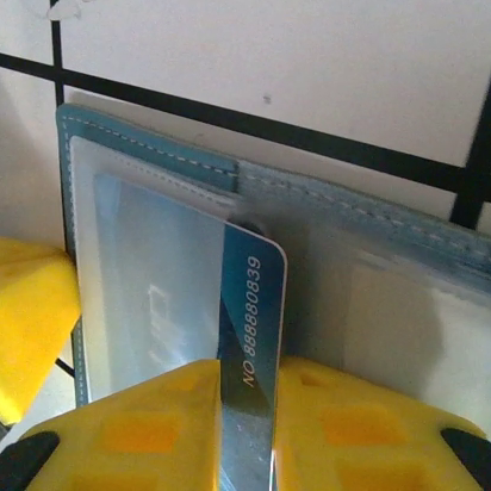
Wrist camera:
Operator: In the gripper frame, how far must I translate up or down so I'm aligned with the card at <254, 299>?
Robot: up: 2.2 centimeters
